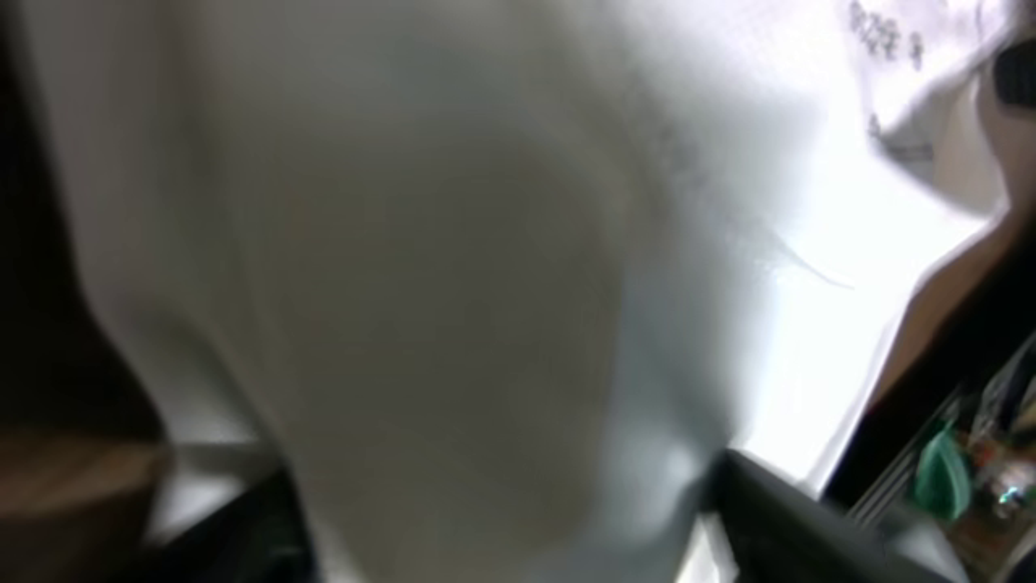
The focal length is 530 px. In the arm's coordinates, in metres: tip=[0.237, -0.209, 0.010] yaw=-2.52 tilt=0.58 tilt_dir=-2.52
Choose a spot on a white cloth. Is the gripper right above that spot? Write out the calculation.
White cloth: at (509, 245)
Going straight down, the gripper lands at: (483, 438)
Gap right in the picture ≈ 0.010 m
Gap up in the picture ≈ 0.037 m
Picture right, in the arm's axes = (cos(yaw), sin(yaw)) = (cos(-2.52), sin(-2.52)) = (-0.813, -0.582)
Picture up, in the arm's axes = (-sin(yaw), cos(yaw)) = (0.582, -0.813)
Move = gap right * picture right + gap up * picture up = 0.010 * (-0.813, -0.582) + 0.037 * (0.582, -0.813) = (0.013, -0.036) m
Target = tip + move = (0.237, -0.209) + (0.013, -0.036) = (0.250, -0.245) m
Length of the move = sqrt(0.013^2 + (-0.036)^2) = 0.038 m
Lined up (within 0.02 m)? 0.038 >= 0.02, so no
